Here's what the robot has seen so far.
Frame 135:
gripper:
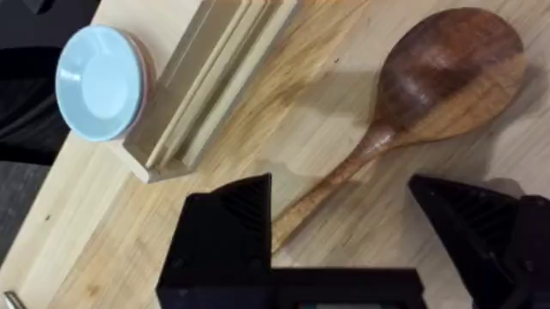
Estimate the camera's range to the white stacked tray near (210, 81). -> roughly 22.6 cm
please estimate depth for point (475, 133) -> roughly 19.3 cm
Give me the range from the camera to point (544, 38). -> roughly 17.8 cm
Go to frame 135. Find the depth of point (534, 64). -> roughly 18.0 cm
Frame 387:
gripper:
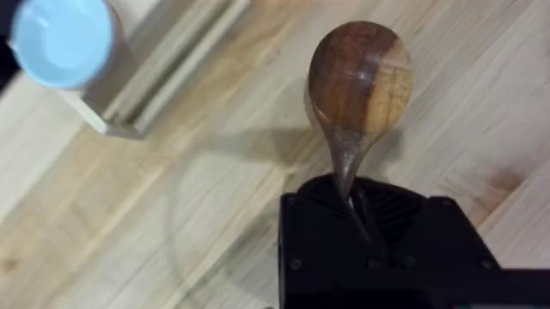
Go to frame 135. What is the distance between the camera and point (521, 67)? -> roughly 17.0 cm
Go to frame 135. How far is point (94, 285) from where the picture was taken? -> roughly 33.0 cm
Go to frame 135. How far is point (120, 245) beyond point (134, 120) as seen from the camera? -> roughly 9.9 cm
